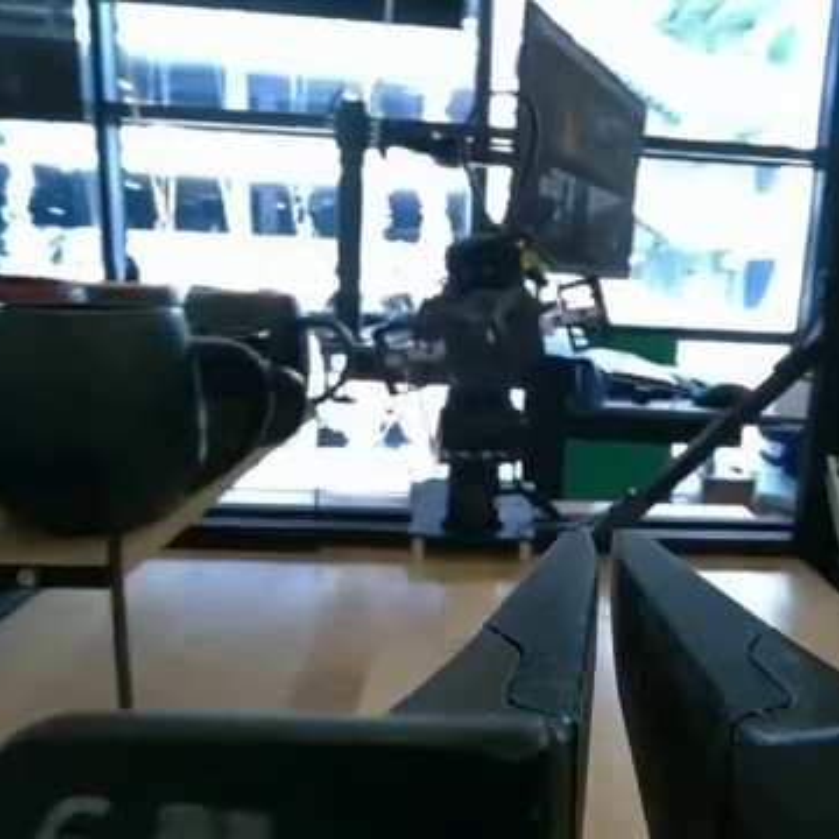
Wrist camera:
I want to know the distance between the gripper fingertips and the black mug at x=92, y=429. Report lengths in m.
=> About 0.309 m straight-line.
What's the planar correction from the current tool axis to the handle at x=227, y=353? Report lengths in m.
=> In the end effector's frame, pointing the fingers straight at the handle at x=227, y=353 calls for a shift of 0.169 m to the left and 0.043 m down.
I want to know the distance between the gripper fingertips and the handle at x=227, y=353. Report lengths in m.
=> About 0.337 m straight-line.
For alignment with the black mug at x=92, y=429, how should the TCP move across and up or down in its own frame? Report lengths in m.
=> You'd move 0.207 m to the left and 0.061 m down.
